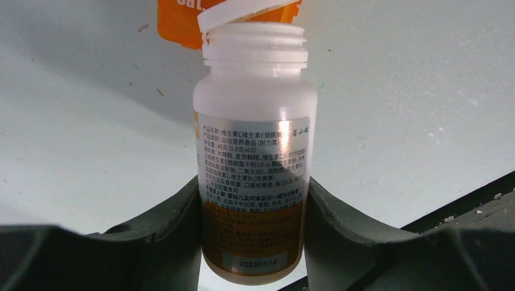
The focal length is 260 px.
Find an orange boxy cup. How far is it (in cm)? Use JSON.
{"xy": [177, 11], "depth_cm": 11.0}
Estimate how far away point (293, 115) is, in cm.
9.0
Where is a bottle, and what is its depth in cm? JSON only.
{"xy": [254, 98], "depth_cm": 8.5}
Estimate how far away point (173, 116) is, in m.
0.171
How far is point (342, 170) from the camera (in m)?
0.189
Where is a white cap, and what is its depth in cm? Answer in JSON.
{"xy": [220, 12], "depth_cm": 8.4}
